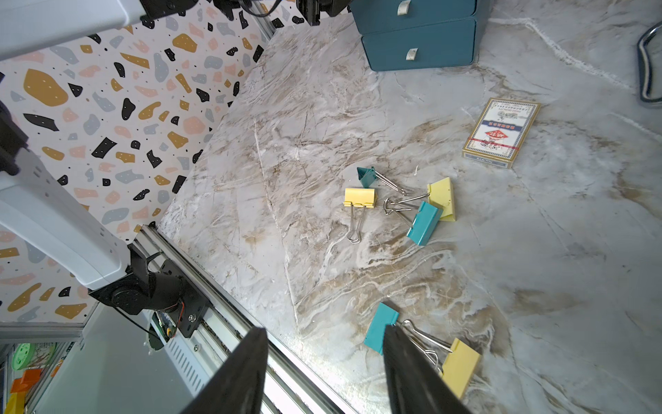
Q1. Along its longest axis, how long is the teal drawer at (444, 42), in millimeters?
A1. 183 millimeters

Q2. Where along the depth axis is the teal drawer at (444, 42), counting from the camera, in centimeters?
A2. 36.3 centimeters

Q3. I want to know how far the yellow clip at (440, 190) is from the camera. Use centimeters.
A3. 31.2 centimeters

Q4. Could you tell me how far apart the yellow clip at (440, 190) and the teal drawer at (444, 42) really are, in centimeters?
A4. 22.9 centimeters

